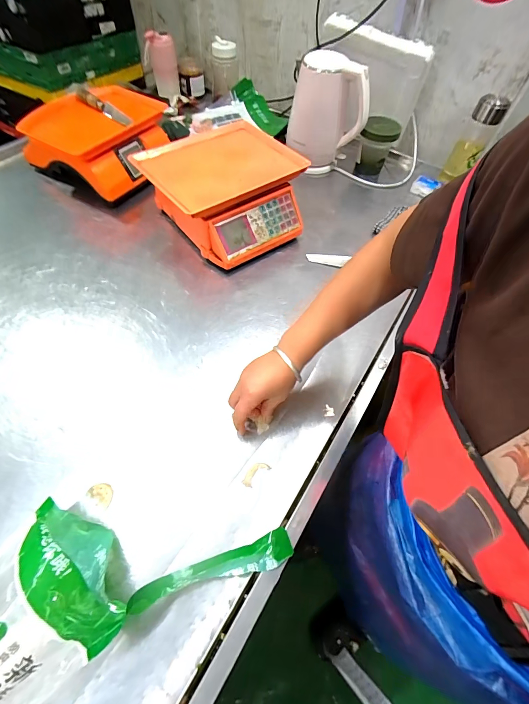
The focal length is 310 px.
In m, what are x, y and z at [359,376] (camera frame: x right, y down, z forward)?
(0.159, 0.042, 0.520)

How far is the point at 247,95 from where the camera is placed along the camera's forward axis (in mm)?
901

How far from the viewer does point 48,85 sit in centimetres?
101.0

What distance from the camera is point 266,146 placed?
2.323 ft

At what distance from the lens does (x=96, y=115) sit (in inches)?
28.73

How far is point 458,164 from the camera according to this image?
75.7 cm

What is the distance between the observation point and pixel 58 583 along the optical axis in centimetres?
29.7

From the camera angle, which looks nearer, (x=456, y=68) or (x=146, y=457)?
(x=146, y=457)

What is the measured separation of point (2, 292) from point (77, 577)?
53.2 cm

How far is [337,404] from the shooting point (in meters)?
0.491

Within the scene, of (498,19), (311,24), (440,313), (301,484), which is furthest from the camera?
(311,24)

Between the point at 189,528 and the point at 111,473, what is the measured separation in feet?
0.439

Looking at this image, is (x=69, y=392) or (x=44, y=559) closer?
(x=44, y=559)

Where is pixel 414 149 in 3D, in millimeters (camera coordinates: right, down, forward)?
(410, -554, 849)

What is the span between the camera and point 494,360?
0.178 m

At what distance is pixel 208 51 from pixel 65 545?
4.843ft

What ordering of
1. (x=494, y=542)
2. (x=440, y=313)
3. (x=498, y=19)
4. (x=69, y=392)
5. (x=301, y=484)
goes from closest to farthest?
1. (x=494, y=542)
2. (x=440, y=313)
3. (x=301, y=484)
4. (x=69, y=392)
5. (x=498, y=19)

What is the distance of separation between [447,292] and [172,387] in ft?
1.338

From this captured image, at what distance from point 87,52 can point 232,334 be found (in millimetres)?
1225

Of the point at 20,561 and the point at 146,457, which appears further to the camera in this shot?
the point at 146,457

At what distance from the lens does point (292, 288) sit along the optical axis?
24.62 inches

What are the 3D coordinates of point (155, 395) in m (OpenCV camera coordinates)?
(-0.172, 0.069, 0.491)

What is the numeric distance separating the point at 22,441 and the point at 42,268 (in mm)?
366
